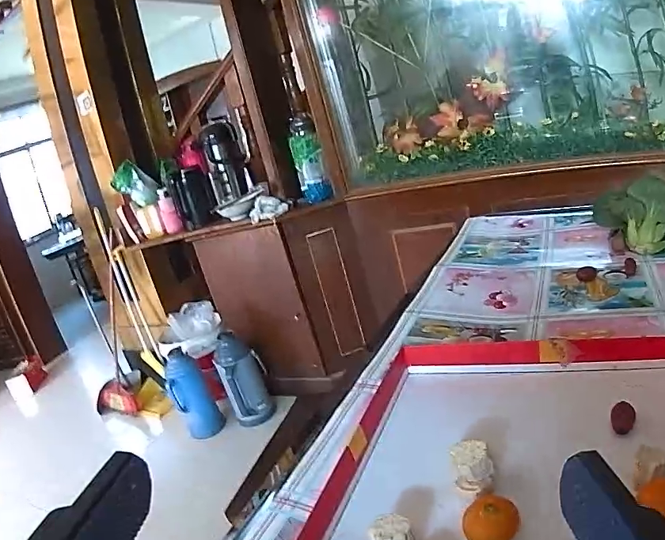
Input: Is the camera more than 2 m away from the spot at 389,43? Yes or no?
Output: no
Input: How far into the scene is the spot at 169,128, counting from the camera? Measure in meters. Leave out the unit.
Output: 2.27
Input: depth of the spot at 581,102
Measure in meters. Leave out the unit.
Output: 1.33
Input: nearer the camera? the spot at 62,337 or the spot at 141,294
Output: spot at 141,294
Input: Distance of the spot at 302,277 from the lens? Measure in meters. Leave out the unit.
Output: 1.71
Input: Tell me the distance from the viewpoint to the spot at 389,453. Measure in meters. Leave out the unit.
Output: 0.34
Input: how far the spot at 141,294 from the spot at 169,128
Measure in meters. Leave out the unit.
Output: 0.83
